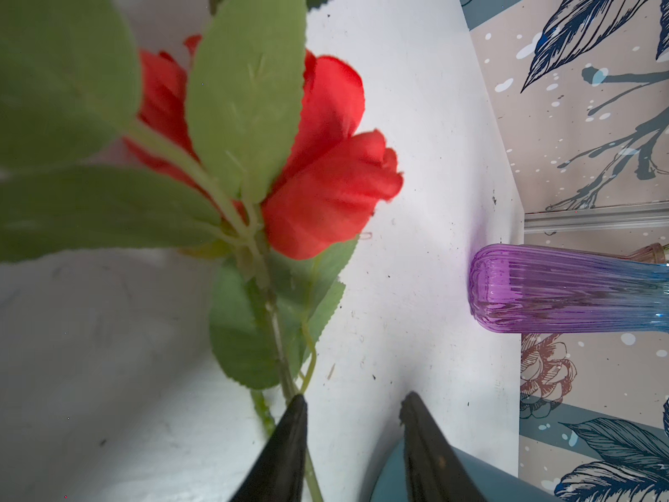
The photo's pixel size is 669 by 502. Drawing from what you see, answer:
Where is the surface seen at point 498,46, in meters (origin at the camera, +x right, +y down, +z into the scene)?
(0.243, -0.282, 0.394)

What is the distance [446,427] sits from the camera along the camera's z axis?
279 mm

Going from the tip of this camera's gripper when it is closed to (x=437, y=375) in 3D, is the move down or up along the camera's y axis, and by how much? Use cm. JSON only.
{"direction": "down", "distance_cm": 6.2}

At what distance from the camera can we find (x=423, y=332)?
24.3cm

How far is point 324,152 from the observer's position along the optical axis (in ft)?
0.287

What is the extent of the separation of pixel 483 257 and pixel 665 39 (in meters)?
0.370

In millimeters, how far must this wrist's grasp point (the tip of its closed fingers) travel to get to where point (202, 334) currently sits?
58

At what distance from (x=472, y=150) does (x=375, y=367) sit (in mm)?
318

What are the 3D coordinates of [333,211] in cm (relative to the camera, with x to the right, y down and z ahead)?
(0.0, -1.0, 8.0)

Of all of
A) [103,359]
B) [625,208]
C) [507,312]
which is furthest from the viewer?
[625,208]

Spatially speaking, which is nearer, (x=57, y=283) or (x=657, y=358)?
(x=57, y=283)

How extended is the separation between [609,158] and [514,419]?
0.534 metres

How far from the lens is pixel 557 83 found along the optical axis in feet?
1.389

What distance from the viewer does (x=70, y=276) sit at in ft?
0.264

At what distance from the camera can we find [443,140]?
0.288 metres

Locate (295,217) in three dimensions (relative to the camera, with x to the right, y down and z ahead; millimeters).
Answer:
(-11, -9, 80)

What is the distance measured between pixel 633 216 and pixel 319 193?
89.8cm

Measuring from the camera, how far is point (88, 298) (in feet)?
0.272

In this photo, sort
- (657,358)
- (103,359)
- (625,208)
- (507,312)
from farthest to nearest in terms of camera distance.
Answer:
(625,208) > (657,358) > (507,312) > (103,359)

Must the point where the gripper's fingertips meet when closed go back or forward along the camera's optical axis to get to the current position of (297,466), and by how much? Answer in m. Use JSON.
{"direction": "back", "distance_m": 0.017}

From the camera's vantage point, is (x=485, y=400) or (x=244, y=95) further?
(x=485, y=400)

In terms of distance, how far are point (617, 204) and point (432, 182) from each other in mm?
695

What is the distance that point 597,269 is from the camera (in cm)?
27.4

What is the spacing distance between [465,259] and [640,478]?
1.962 feet

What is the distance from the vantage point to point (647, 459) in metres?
0.502

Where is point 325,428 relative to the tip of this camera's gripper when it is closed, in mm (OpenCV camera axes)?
(-11, 38, 56)

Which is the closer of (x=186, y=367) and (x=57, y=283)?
(x=57, y=283)
